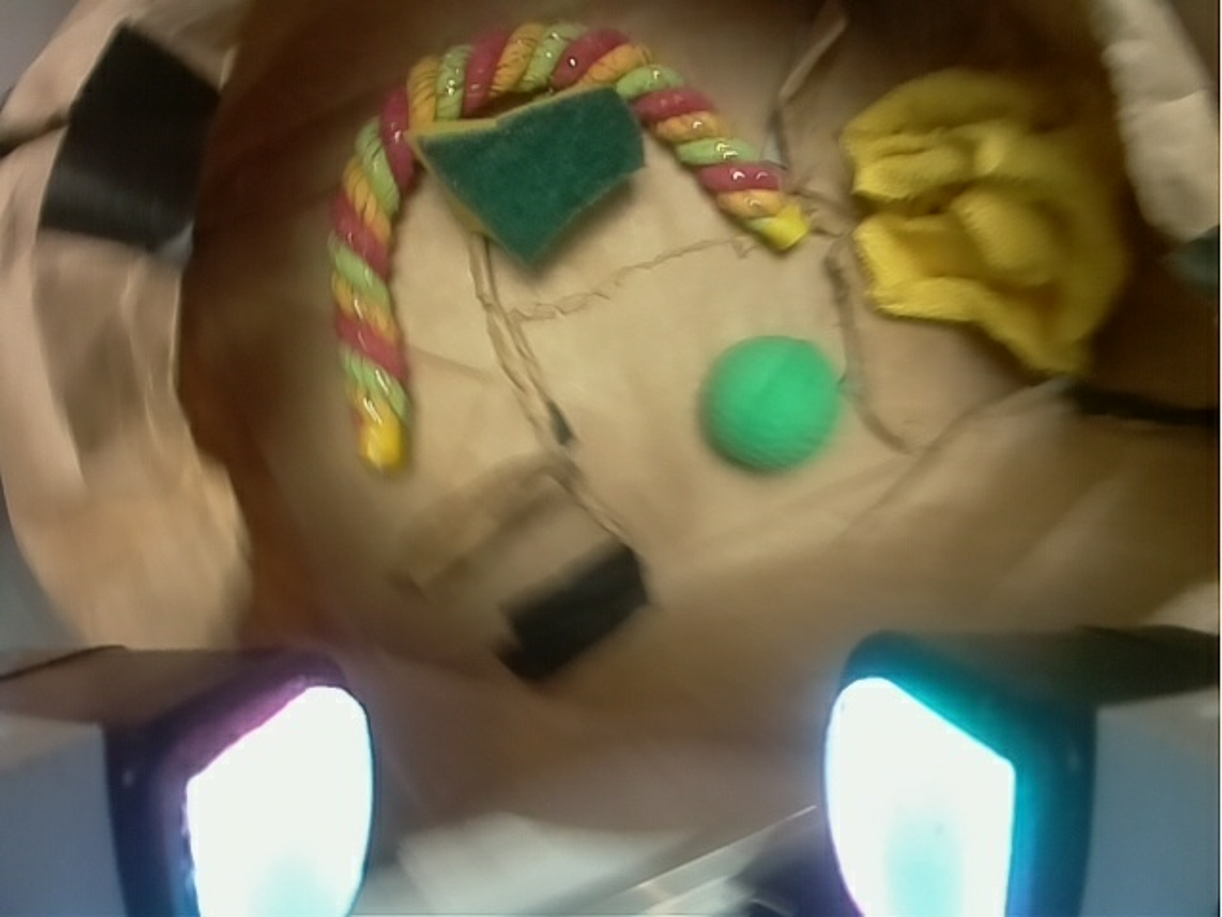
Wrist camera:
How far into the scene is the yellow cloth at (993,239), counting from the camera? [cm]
Close to 16.7 cm.

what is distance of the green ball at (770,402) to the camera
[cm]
Approximately 17.7 cm.

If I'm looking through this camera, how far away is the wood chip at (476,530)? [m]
It's about 0.186 m away.

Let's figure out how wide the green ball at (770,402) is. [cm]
About 4.1 cm.

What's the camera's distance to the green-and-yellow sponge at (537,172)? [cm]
Roughly 17.0 cm.

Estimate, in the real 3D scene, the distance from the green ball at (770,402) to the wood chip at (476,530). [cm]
I get 9.2 cm.

